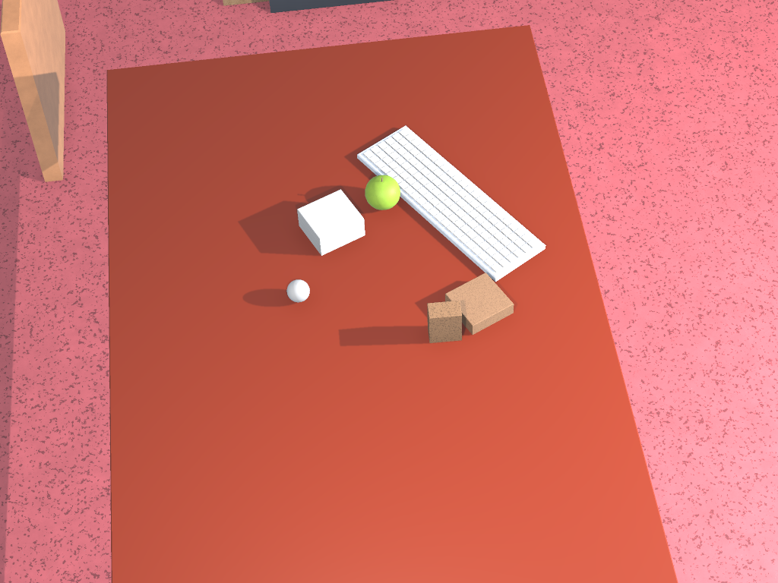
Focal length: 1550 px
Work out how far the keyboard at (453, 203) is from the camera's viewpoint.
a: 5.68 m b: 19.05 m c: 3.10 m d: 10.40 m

c: 3.10 m

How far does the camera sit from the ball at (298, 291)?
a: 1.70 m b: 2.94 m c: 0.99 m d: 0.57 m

b: 2.94 m

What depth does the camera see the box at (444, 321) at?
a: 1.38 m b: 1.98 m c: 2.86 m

c: 2.86 m

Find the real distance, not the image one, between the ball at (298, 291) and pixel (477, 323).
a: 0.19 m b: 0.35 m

b: 0.35 m

